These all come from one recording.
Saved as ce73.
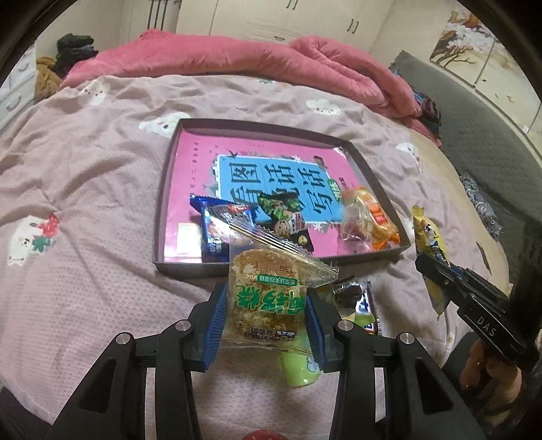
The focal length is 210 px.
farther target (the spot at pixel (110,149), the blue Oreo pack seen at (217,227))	the spot at pixel (110,149)
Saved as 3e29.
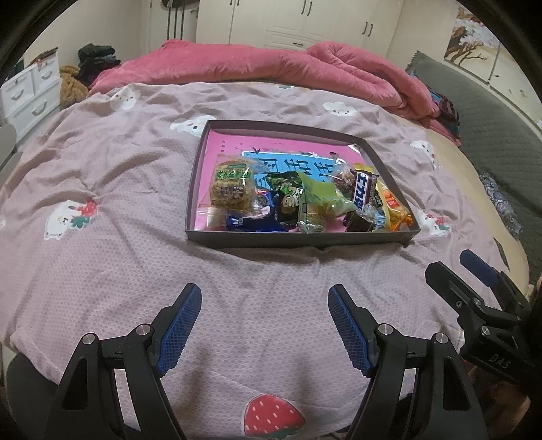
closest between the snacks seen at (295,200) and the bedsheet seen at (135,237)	the bedsheet
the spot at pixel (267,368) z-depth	0.153 metres
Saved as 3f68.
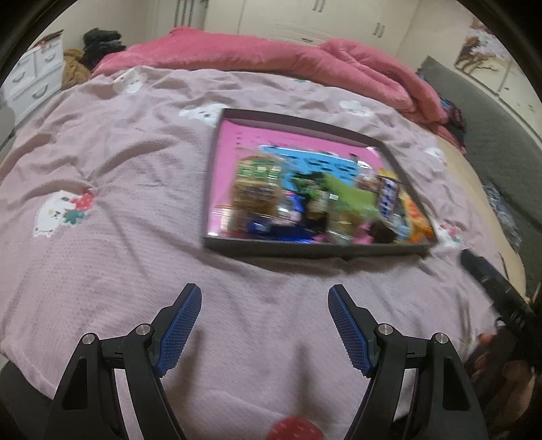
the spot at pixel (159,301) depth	0.141 metres
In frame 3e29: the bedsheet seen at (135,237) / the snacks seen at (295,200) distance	0.177 metres
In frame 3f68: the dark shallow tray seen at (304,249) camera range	0.180 metres
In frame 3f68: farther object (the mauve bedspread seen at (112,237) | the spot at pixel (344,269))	the spot at pixel (344,269)
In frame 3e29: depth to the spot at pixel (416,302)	0.203 metres
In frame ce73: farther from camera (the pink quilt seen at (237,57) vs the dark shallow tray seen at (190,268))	the pink quilt
